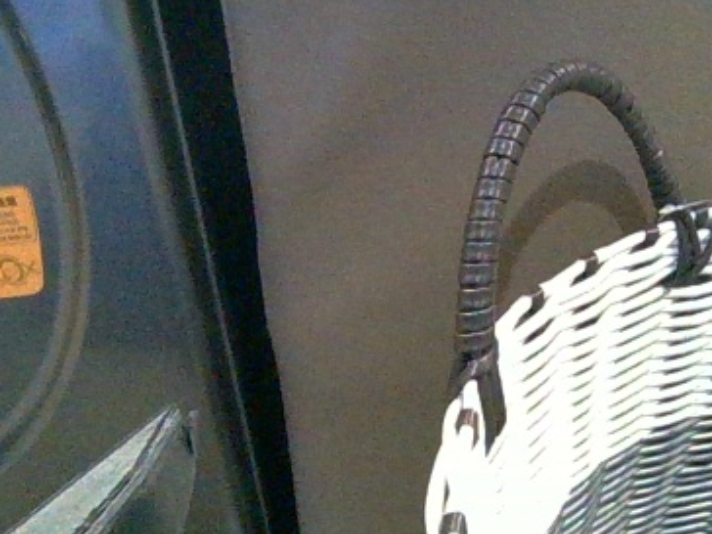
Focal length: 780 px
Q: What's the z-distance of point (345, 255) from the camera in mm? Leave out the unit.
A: 397
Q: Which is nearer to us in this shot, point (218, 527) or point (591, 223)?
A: point (591, 223)
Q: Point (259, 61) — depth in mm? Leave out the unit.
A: 348
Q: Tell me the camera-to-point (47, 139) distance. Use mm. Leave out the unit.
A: 355
